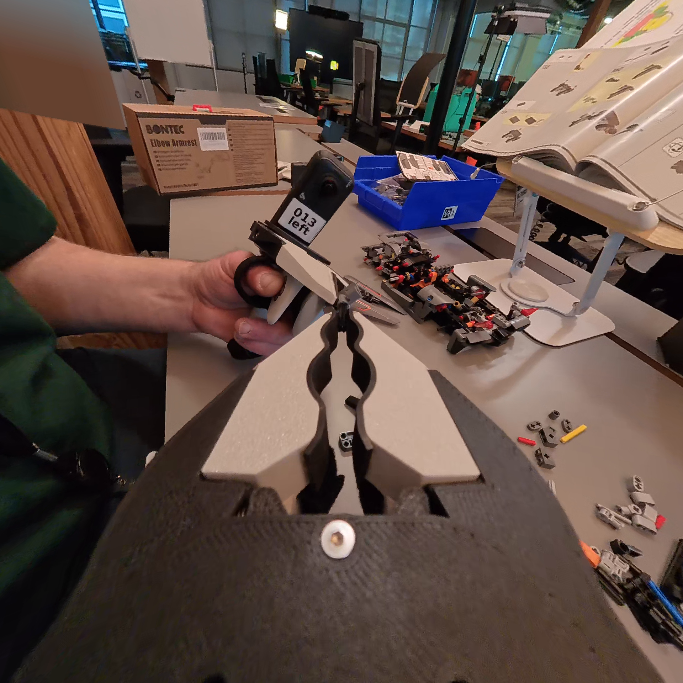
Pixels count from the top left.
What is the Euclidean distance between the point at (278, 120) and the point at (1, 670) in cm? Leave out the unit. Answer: 207
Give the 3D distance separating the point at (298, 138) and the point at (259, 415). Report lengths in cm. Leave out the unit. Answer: 158
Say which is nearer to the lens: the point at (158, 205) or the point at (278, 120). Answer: point at (158, 205)
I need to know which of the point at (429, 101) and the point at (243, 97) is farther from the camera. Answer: point at (429, 101)
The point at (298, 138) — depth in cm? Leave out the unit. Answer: 132
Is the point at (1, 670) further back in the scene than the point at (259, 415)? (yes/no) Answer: yes
